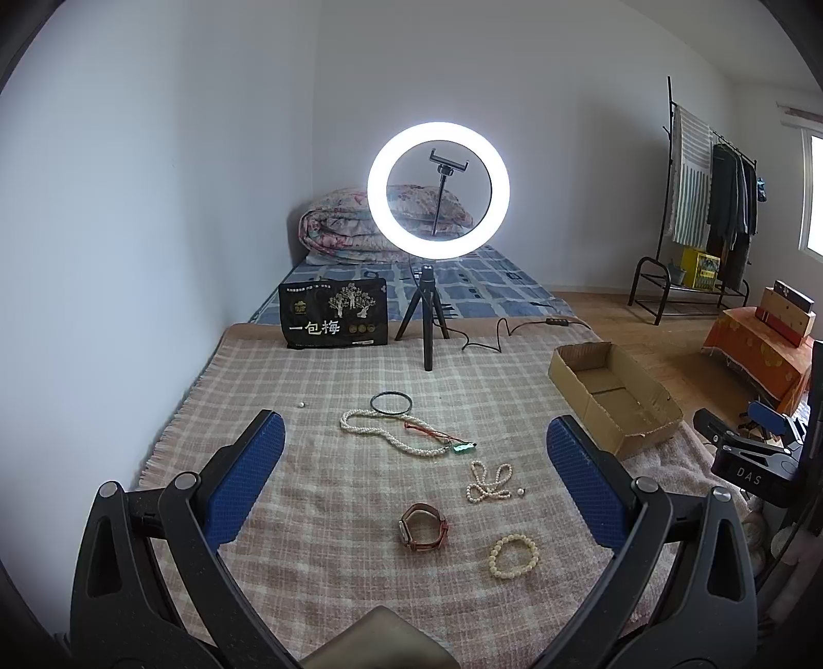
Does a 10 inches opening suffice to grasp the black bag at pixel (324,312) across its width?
Yes

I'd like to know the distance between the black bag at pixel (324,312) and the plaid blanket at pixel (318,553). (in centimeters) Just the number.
48.2

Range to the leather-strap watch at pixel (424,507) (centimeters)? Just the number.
33.5

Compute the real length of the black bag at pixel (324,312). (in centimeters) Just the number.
23.3

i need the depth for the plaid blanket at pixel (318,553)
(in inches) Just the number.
11.0

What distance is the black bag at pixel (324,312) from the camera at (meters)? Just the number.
0.659

